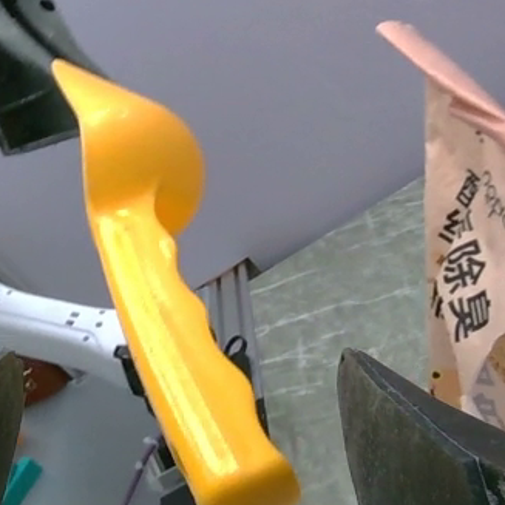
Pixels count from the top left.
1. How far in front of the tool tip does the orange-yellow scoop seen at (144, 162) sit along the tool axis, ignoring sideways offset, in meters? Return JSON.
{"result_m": 0.082}
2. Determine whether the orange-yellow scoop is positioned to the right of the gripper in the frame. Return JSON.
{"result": false}
